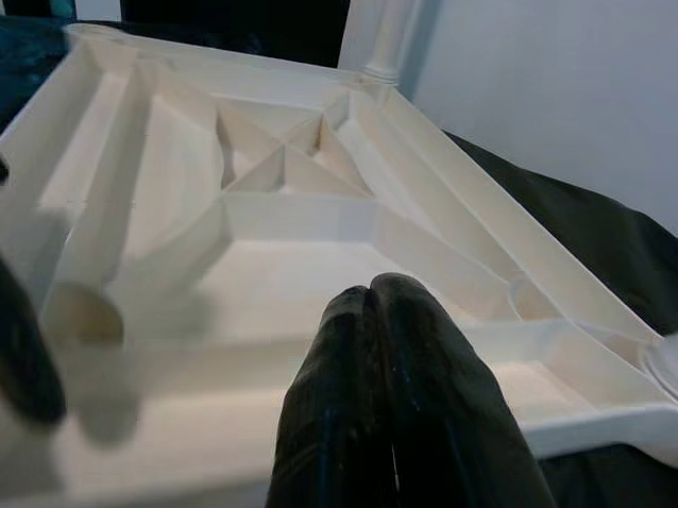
<question>What depth does the camera see pixel column 427, row 333 at? (in millimetres) A rough figure will do. Digits only.</question>
<answer>70</answer>
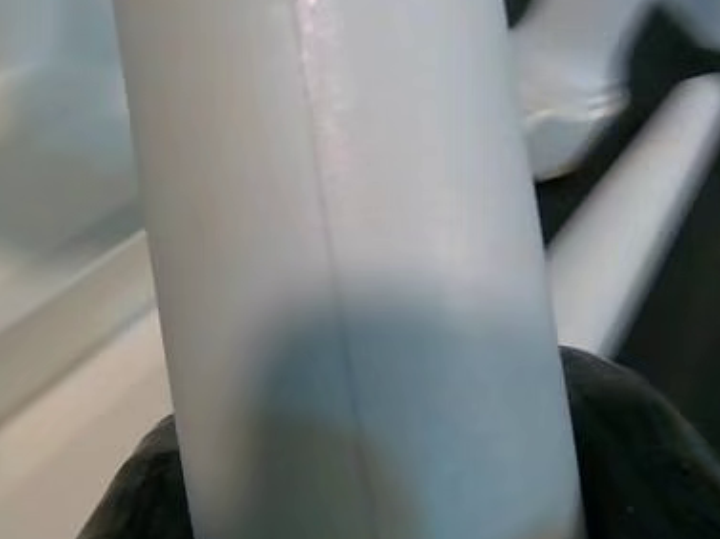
<question>What depth does the camera see pixel column 470, row 251 at? (in millimetres) A rough figure will do. Digits only.</question>
<answer>65</answer>
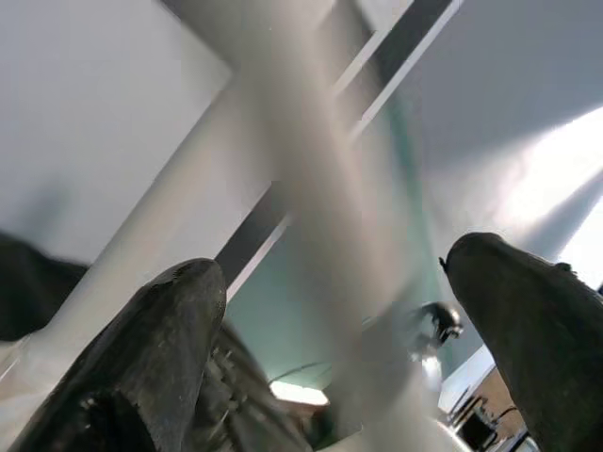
<question>What depth does the camera see pixel column 508, row 249 at? (in millimetres) A rough figure will do. Digits only.</question>
<answer>85</answer>
